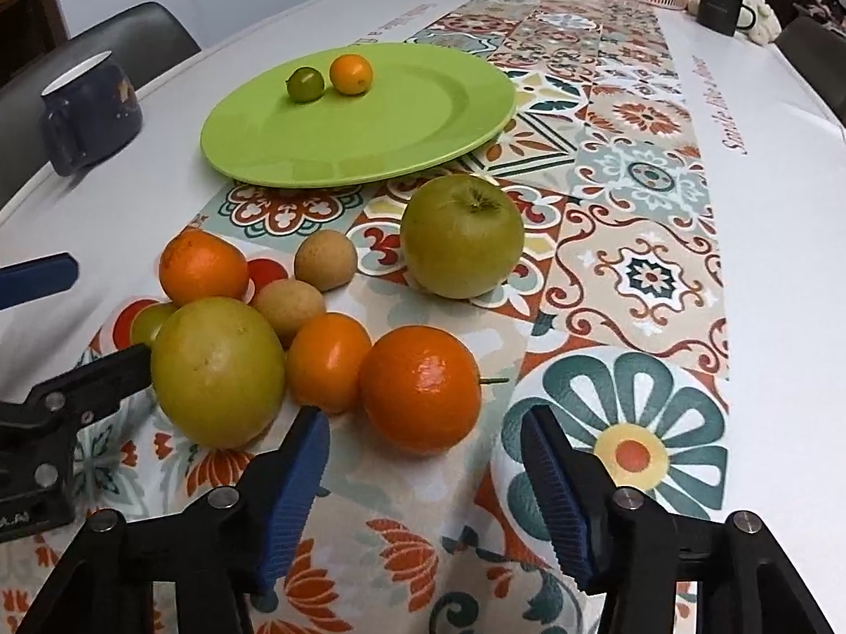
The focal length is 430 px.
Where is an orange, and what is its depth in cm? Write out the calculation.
Pixel: (420, 379)
Opposite edges: (415, 325), (425, 452)
Size in pixels = √((425 - 415)² + (452 - 325)²) = 127 px
True size ≈ 3.9 cm
Depth = focal length × true size / size in pixels = 430 × 3.9 / 127 = 13.2 cm
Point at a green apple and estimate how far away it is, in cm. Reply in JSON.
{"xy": [459, 231], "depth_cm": 15.1}
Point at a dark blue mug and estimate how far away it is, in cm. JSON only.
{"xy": [93, 111], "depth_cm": 25.8}
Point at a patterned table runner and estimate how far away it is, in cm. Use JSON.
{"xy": [424, 601], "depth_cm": 11.0}
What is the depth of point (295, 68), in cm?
32.2
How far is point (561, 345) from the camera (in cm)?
16.7
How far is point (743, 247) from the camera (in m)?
0.200
